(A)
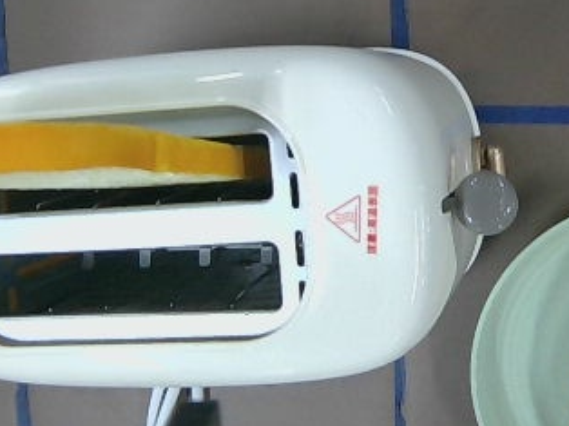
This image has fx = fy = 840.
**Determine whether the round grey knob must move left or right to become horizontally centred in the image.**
Left

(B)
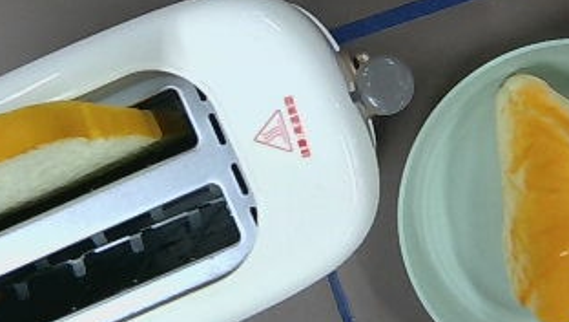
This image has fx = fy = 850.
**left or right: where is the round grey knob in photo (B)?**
Right

